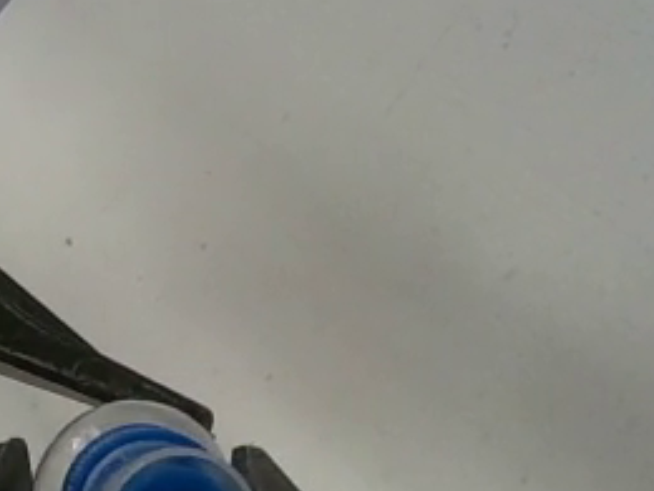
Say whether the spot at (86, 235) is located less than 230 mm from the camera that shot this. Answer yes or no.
No
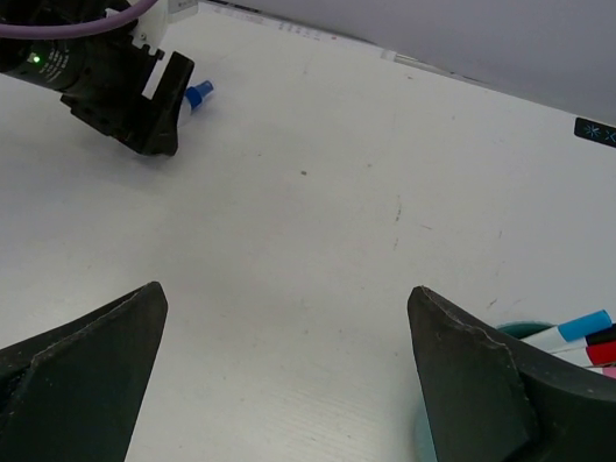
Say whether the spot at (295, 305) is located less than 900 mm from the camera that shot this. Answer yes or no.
Yes
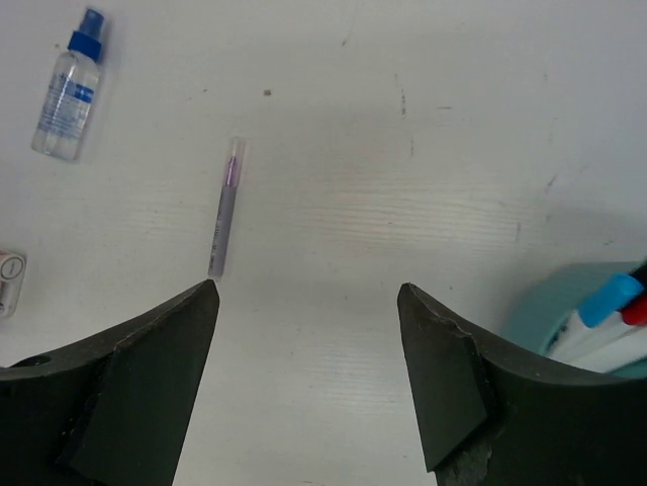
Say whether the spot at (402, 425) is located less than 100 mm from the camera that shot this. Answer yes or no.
No
